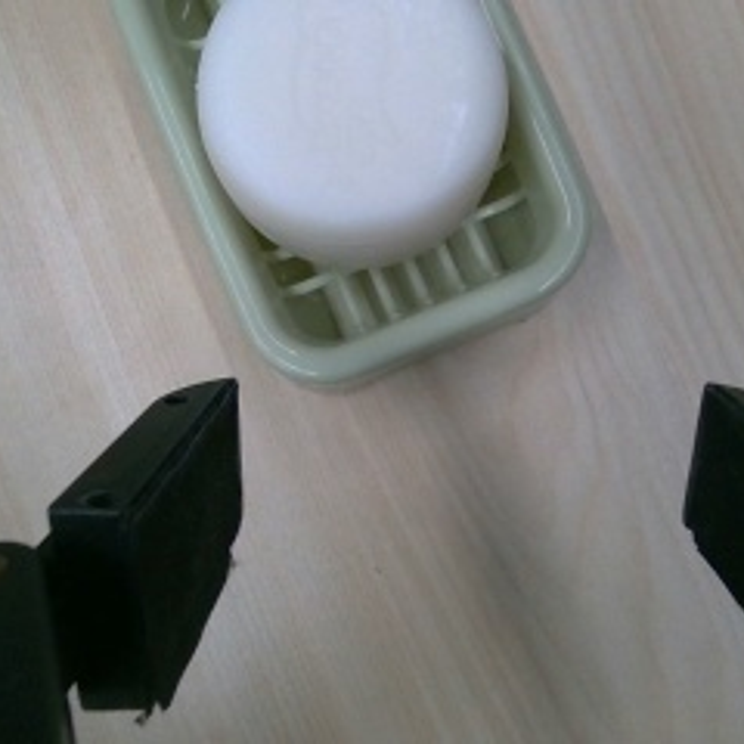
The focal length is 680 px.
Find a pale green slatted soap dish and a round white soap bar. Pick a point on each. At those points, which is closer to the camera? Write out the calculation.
Pale green slatted soap dish: pixel (447, 299), depth ≈ 15.6 cm
Round white soap bar: pixel (351, 85), depth ≈ 13.3 cm
Depths: 13.3 < 15.6
Closer: round white soap bar
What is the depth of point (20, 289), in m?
0.185
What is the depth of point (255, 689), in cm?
18.2
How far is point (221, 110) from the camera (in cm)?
13.4
